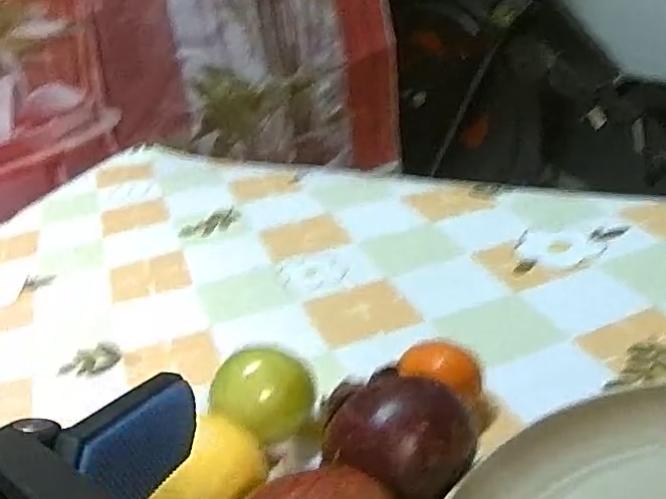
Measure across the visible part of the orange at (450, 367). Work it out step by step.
True span: about 3.6 cm
Edges: (409, 349), (481, 382)
Span in the image = sqrt((481 - 409)^2 + (382 - 349)^2) = 79 px
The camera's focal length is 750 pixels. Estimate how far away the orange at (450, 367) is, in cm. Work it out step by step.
Depth = focal length * true span / span in the image = 750 * 3.6 / 79 = 34.2 cm
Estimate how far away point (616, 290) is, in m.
0.418
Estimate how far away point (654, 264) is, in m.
0.439
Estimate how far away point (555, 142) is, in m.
1.298
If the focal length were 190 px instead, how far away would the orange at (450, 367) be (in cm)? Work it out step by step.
Depth = focal length * true span / span in the image = 190 * 3.6 / 79 = 8.7 cm
